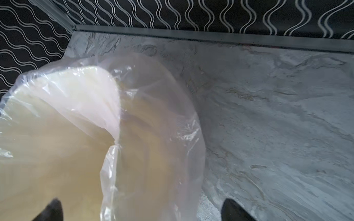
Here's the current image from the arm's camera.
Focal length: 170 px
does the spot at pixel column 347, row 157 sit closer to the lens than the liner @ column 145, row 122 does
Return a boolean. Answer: false
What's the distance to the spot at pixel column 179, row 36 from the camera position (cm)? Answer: 47.2cm
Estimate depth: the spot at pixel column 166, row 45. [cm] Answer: 46.3cm
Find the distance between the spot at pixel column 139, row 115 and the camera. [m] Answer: 0.138m
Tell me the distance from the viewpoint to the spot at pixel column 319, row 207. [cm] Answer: 30.1cm
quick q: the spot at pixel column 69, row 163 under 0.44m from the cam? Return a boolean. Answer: true
